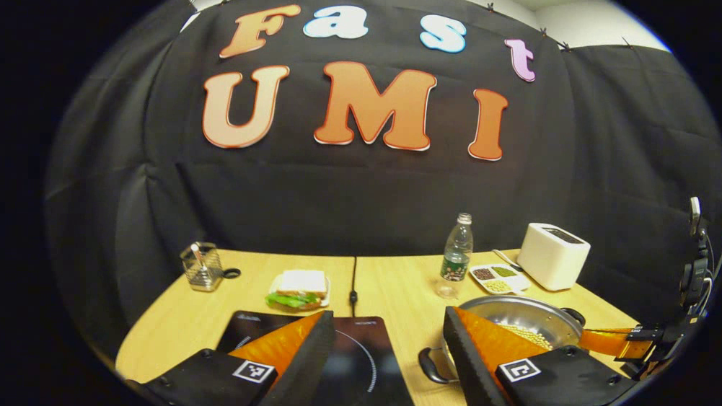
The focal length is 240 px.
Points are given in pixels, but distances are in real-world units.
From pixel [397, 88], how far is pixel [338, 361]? I'd say 79.0 cm.
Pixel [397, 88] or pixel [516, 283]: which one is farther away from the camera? I think pixel [397, 88].
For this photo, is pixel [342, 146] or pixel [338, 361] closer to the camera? I'd say pixel [338, 361].
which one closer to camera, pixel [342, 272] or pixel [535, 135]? The nearer one is pixel [342, 272].
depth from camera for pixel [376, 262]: Pixel [376, 262] sits about 65.1 cm away.
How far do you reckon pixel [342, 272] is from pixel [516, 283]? Roughly 47.3 cm.
